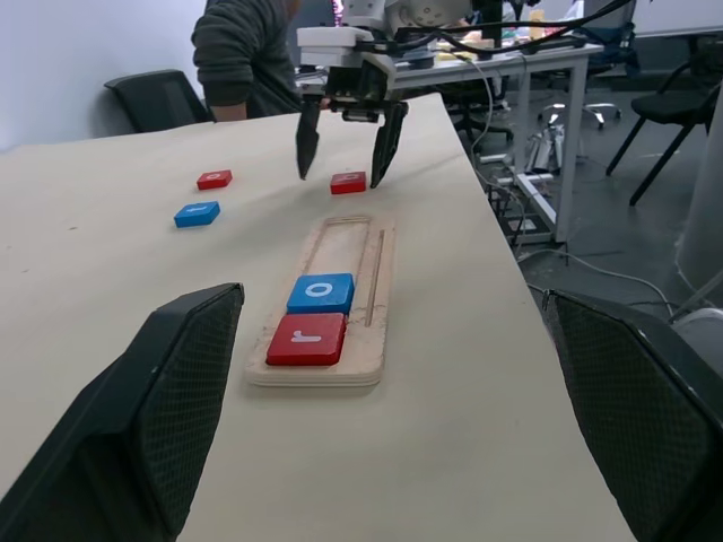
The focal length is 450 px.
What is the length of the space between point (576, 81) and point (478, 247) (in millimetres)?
1356

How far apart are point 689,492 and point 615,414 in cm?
1.6

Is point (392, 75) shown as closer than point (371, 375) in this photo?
No

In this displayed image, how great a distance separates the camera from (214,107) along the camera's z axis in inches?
35.40

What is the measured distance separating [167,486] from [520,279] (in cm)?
21.6

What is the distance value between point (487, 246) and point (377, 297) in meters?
0.091

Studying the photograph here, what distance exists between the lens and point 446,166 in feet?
1.384

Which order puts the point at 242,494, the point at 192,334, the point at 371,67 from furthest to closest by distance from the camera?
1. the point at 371,67
2. the point at 242,494
3. the point at 192,334

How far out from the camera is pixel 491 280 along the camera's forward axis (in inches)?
9.69

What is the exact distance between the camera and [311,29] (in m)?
0.330

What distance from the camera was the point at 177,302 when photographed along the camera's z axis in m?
0.082

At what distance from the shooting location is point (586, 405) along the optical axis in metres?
0.084

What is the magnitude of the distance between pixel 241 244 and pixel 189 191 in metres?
0.171

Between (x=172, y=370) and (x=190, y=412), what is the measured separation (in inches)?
0.42

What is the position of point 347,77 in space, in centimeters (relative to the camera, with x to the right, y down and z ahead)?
(-0.9, -16.3, 35.7)

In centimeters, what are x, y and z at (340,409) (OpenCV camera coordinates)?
(-0.7, 5.4, 18.0)

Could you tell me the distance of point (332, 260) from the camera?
0.917 feet

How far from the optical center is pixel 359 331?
0.211m

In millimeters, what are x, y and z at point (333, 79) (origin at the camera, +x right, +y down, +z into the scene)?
(-21, -163, 362)

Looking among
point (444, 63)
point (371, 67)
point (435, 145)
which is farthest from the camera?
point (444, 63)

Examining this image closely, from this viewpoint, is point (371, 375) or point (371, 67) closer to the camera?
point (371, 375)

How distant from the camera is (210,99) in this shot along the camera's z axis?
896 mm

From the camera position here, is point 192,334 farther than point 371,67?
No
